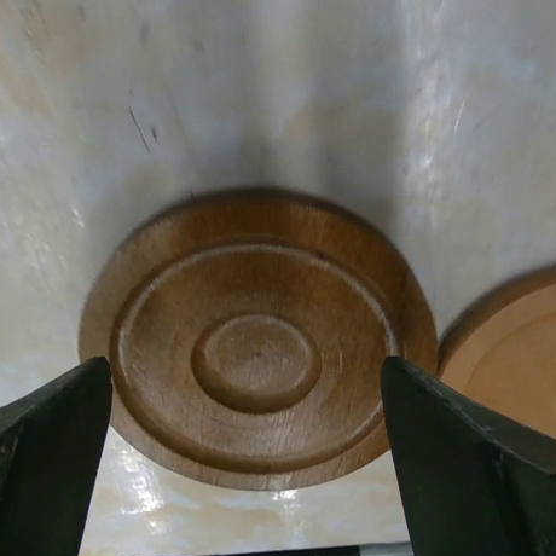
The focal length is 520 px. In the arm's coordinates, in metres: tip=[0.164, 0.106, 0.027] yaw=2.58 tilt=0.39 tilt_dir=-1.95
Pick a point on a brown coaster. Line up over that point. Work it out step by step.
Brown coaster: at (254, 305)
Spot straight below the gripper: (250, 339)
Gap right in the image ≈ 0.001 m
Gap up in the image ≈ 0.012 m
Image right, in the arm's axes = (cos(yaw), sin(yaw)) = (cos(2.58), sin(2.58)) = (-0.846, 0.533)
Image up, in the arm's axes = (-sin(yaw), cos(yaw)) = (-0.533, -0.846)
Move = gap right × image right + gap up × image up = 0.001 × (-0.846, 0.533) + 0.012 × (-0.533, -0.846) = (-0.007, -0.010) m
New position = tip + move = (0.164, 0.106) + (-0.007, -0.010) = (0.157, 0.096) m
Distance to move = √((-0.007)² + (-0.010)²) = 0.012 m
Lined up to begin with (within 0.02 m)? 0.012 < 0.02, so yes
